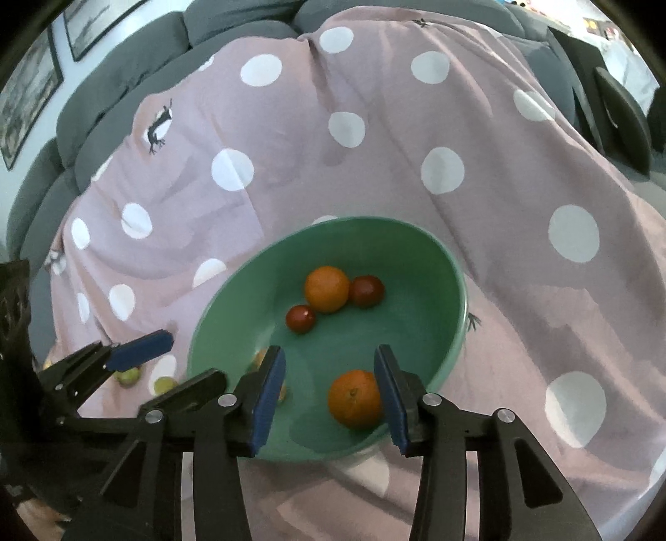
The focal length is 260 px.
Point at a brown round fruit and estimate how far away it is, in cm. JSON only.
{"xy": [301, 318], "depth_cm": 24.5}
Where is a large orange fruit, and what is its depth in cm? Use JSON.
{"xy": [354, 400], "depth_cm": 15.0}
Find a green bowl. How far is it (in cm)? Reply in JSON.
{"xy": [421, 314], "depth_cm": 19.9}
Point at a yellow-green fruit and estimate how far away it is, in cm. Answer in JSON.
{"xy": [128, 378], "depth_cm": 29.7}
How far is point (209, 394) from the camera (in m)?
0.116
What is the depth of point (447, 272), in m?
0.152
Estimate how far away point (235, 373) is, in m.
0.208
